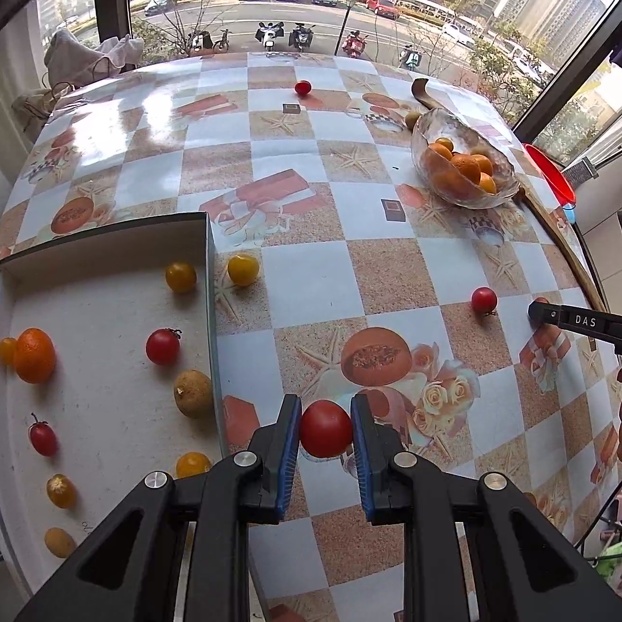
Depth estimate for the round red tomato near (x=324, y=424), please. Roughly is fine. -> 11 centimetres
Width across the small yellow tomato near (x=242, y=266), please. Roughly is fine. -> 2 centimetres
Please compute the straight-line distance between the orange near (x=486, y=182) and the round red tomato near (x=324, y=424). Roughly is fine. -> 28 centimetres
